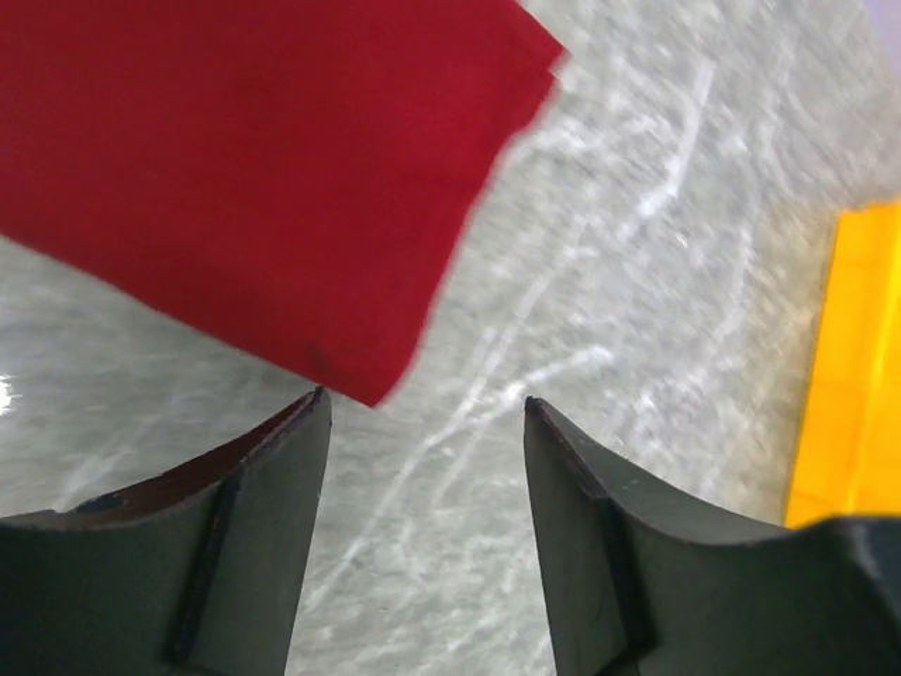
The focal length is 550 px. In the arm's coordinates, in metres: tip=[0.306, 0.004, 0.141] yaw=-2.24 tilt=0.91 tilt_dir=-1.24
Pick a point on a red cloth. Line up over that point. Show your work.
Red cloth: pixel (268, 168)
Where the gripper would land: (296, 350)
Offset right in the picture ≈ -0.006 m
Offset up in the picture ≈ 0.075 m
Picture right, in the arm's axes = (cos(yaw), sin(yaw)) = (cos(-2.24), sin(-2.24)) = (-0.620, -0.784)
Picture up, in the arm's axes = (-sin(yaw), cos(yaw)) = (0.784, -0.620)
Move = offset right * picture right + offset up * picture up = -0.006 * (-0.620, -0.784) + 0.075 * (0.784, -0.620) = (0.063, -0.042) m
Goal = tip + move = (0.306, 0.004) + (0.063, -0.042) = (0.369, -0.038) m
Length of the move = sqrt(0.063^2 + (-0.042)^2) = 0.076 m
Lined up already (within 0.02 m)? 0.076 >= 0.02, so no
